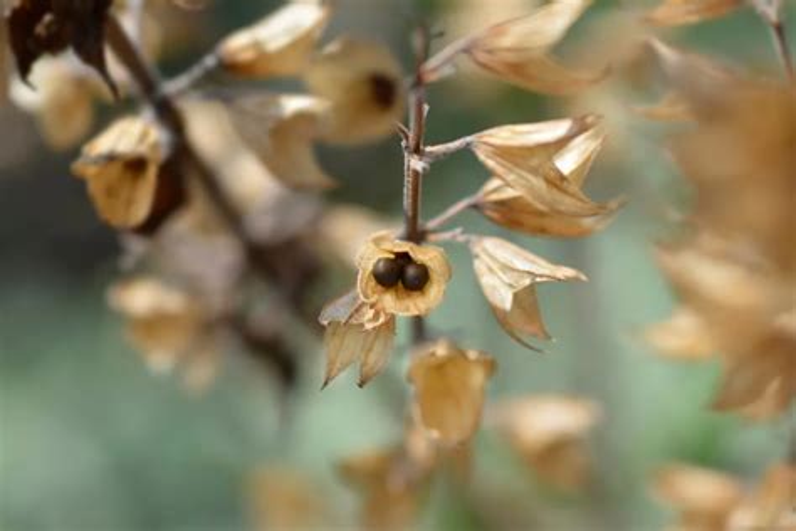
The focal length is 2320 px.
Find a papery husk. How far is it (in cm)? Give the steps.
Pixel: (544, 162)
Endpoints: (477, 133), (615, 205)
Span in pixels = sqrt((615 - 477)**2 + (205 - 133)**2) = 156 px
Actual span ~ 1.1 cm
Depth = focal length * actual span / span in pixels = 2320 * 1.1 / 156 = 16.4 cm
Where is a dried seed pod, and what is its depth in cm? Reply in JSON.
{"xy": [123, 170], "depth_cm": 18.6}
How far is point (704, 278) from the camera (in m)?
0.177
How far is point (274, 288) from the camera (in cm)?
22.2
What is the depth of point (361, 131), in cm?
19.9
